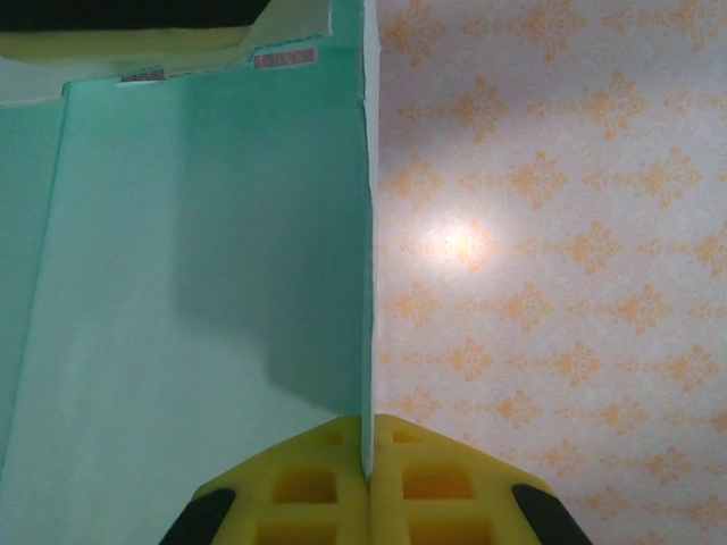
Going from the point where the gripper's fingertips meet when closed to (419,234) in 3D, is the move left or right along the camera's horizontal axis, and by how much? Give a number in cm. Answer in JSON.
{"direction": "right", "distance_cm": 5.6}

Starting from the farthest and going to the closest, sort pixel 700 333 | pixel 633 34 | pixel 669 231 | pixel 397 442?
pixel 700 333
pixel 669 231
pixel 633 34
pixel 397 442

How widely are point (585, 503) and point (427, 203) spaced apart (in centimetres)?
46.3

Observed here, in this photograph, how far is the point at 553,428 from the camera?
0.557m

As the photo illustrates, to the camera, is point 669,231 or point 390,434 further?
point 669,231

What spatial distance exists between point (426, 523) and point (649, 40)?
0.475 meters

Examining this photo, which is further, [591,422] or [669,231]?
[591,422]

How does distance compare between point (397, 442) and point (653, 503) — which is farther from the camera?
point (653, 503)

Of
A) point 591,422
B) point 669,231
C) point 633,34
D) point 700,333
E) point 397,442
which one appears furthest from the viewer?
point 591,422

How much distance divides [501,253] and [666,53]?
0.761 feet

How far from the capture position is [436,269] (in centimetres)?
50.1

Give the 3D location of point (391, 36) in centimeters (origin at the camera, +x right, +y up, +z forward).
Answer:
(2.2, 22.1, 42.1)

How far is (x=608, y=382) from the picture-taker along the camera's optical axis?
0.522 metres

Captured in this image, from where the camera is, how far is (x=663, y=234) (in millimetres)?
450

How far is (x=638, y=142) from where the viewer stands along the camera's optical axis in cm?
42.3

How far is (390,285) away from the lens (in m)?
0.516

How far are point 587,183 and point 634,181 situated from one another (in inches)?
1.71

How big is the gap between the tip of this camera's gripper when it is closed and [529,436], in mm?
547

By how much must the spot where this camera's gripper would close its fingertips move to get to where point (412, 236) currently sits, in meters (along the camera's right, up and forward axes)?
(0.049, 0.071, 0.397)

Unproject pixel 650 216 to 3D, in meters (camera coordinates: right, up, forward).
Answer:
(0.286, 0.053, 0.446)

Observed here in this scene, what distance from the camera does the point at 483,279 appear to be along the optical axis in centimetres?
49.8

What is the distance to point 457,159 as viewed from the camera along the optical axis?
1.488ft

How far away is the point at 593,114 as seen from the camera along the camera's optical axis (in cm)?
42.0

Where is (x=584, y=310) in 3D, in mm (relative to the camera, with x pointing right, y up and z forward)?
(242, -47, 494)

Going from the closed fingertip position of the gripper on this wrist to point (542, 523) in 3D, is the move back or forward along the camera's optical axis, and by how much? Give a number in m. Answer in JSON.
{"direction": "back", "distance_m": 0.038}

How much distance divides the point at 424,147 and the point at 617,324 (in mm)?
292

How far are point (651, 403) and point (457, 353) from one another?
23.7 centimetres
